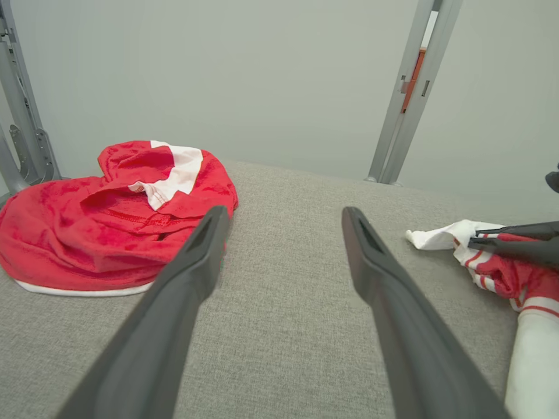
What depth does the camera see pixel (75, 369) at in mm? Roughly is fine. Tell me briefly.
Roughly 189 mm from the viewpoint.
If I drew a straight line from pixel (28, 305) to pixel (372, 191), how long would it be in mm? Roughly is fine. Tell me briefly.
Estimated: 416 mm.
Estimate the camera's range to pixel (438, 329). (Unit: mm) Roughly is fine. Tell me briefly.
Close to 63 mm.
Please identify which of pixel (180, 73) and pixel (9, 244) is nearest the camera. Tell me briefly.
Pixel (9, 244) is the nearer one.
